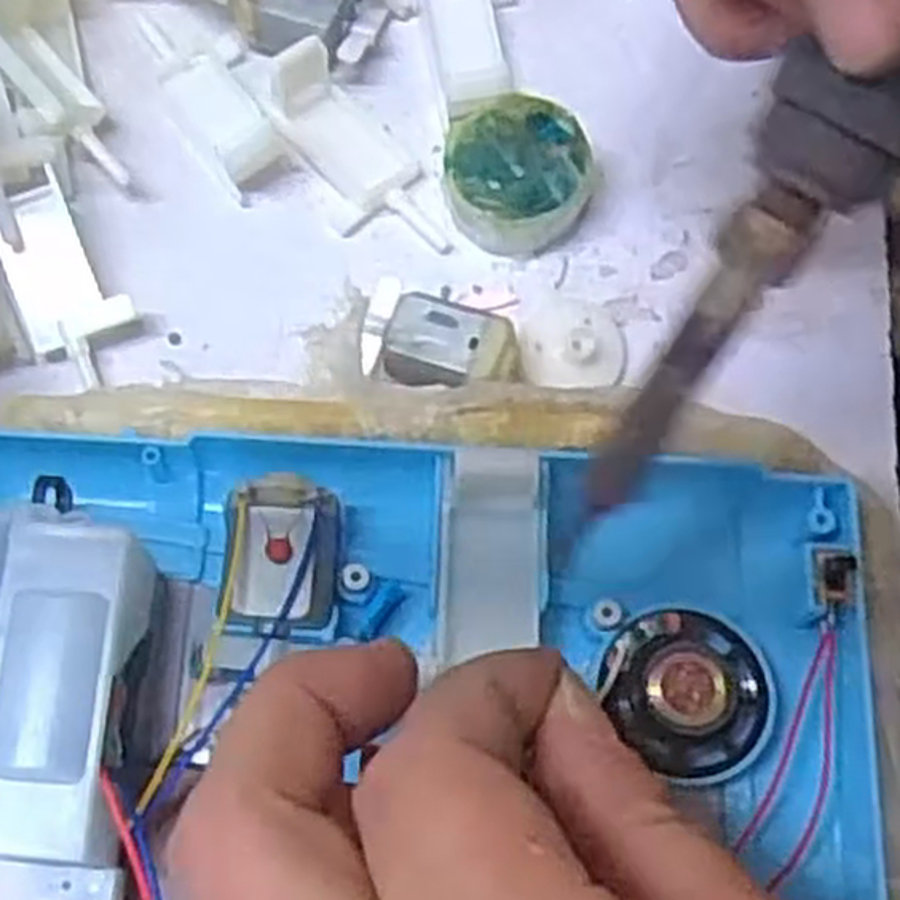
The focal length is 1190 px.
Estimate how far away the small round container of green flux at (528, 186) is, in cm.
27.3
